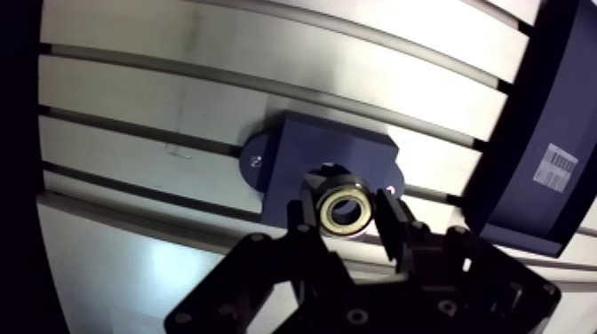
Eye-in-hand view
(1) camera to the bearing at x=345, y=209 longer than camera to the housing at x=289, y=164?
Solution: no
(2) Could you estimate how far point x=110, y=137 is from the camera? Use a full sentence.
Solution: Along the camera's viewing axis, point x=110, y=137 is 22.9 cm out.
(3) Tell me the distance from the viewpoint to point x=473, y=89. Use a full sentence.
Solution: The camera sees point x=473, y=89 at a depth of 21.3 cm.
